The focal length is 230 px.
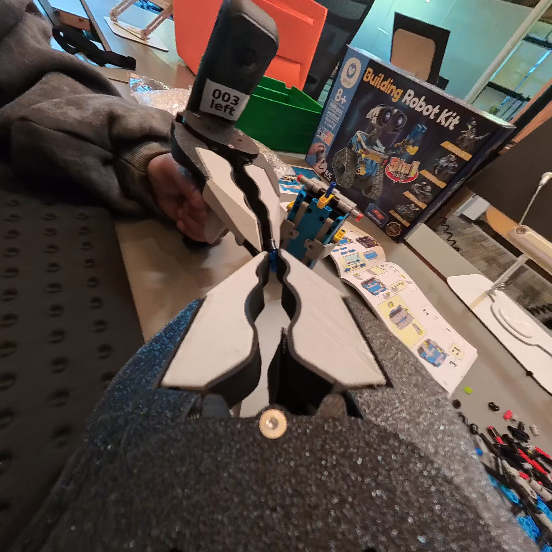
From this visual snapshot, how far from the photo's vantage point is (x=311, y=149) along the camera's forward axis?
57.8 cm

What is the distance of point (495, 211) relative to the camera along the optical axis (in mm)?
373

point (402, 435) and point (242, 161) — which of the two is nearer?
point (402, 435)

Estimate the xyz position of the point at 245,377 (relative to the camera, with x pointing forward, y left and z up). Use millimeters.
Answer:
(71, 9, -31)

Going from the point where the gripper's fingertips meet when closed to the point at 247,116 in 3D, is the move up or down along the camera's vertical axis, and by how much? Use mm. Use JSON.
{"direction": "up", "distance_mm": 313}

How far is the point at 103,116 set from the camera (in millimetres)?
227

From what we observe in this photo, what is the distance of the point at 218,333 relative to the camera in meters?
0.079

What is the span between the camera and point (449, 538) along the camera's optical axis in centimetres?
3.7

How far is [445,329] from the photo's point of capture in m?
0.345

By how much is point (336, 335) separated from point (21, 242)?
261 millimetres

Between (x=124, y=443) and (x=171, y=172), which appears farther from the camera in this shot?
(x=171, y=172)

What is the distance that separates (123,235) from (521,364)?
58.4 centimetres

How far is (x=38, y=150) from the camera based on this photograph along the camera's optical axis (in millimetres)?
215

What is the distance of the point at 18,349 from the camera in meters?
0.147

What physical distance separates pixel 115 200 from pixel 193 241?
92mm

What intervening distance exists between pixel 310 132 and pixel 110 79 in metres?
0.462

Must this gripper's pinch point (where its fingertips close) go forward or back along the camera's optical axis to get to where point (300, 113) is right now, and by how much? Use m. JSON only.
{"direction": "forward", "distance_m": 0.376}

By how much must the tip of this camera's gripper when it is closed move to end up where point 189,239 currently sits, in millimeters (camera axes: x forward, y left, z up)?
(123, 102, 28)

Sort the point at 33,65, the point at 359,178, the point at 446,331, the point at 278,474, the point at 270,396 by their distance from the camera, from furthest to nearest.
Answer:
the point at 359,178 > the point at 446,331 > the point at 33,65 > the point at 270,396 > the point at 278,474

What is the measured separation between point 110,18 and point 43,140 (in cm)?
108.4

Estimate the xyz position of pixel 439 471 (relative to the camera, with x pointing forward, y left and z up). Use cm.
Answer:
(4.4, -3.1, -3.7)

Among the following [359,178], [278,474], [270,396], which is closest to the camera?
[278,474]

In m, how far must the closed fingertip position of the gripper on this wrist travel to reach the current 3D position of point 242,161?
0.111

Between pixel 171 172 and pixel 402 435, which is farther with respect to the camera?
pixel 171 172

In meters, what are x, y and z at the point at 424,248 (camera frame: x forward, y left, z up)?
(0.510, -0.326, 0.060)

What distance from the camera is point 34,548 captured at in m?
0.039

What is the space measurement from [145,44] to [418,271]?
111.5cm
